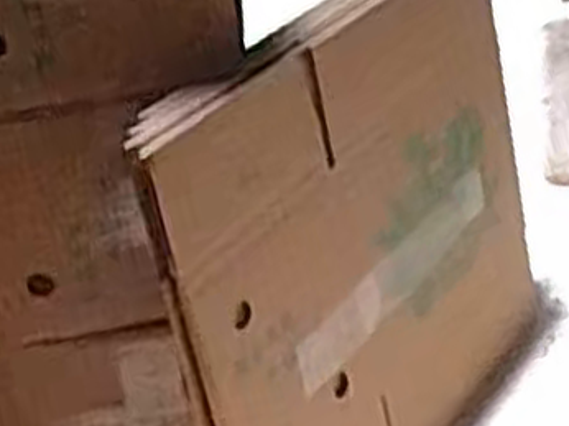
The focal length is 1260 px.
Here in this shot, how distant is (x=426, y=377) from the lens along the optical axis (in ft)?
3.461

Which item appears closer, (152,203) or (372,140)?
(152,203)

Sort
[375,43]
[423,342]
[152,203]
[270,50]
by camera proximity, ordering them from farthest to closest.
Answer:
[423,342], [375,43], [270,50], [152,203]

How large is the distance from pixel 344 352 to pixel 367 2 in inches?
10.38

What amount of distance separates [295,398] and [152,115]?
0.253 m

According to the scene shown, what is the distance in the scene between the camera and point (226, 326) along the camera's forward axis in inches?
33.02

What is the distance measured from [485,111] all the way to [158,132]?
15.74 inches

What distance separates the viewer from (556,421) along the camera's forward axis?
3.705 ft

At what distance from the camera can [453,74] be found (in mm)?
1046

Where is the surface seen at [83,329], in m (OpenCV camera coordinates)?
(-0.157, 0.091, 1.015)

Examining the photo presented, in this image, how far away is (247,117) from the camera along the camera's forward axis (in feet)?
2.579

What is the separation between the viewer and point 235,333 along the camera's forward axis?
0.849m

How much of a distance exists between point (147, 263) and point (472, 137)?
0.301 metres

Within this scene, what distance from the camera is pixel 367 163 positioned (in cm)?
95.0

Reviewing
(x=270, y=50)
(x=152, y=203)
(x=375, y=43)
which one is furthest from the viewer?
(x=375, y=43)

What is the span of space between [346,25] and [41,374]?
374mm

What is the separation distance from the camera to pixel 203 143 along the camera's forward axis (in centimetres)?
76.0

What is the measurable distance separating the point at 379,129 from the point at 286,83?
0.467 feet

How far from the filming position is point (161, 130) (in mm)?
779

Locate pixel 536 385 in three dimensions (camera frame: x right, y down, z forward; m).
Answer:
(0.236, 0.162, 1.167)

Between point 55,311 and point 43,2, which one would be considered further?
point 55,311

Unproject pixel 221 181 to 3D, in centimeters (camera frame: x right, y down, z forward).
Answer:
(-3.8, -1.9, 77.5)
